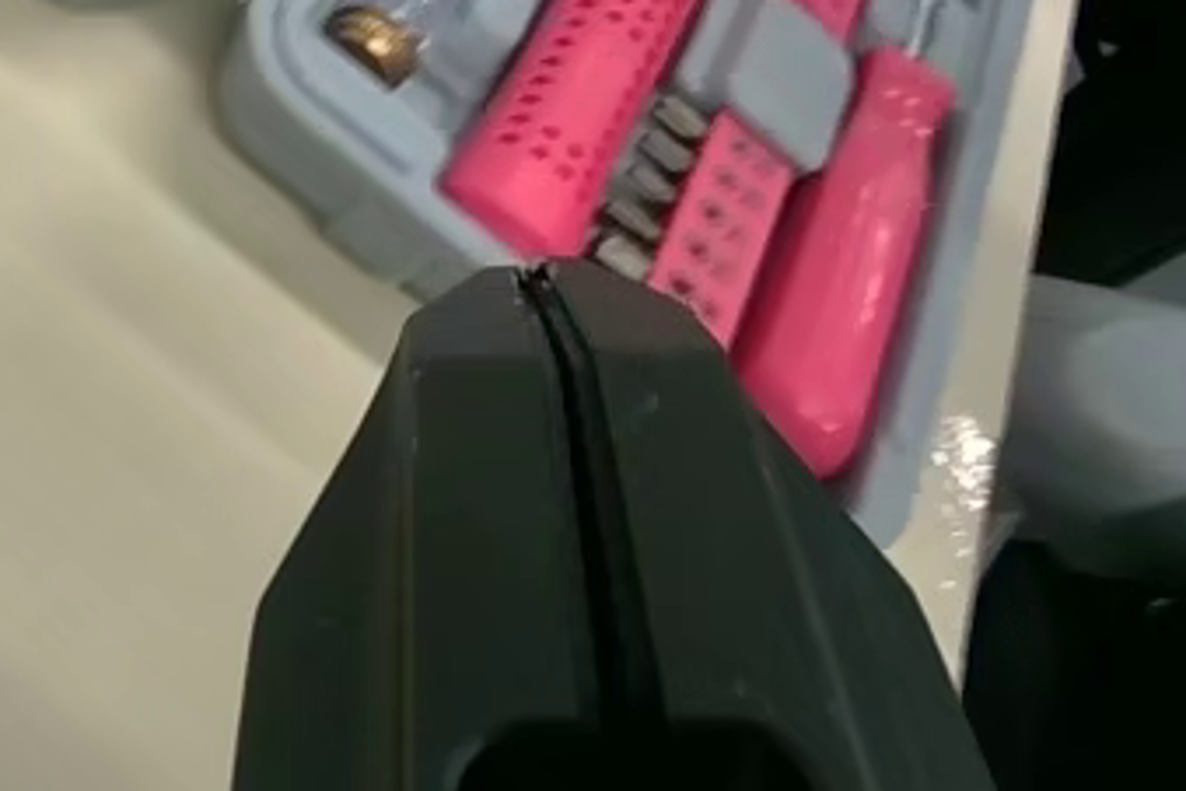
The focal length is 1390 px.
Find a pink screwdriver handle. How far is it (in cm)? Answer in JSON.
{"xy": [830, 299], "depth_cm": 21.1}
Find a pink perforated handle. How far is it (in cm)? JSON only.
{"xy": [544, 148], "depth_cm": 19.6}
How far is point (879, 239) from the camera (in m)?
0.221
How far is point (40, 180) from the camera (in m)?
0.181
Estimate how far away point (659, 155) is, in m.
0.216
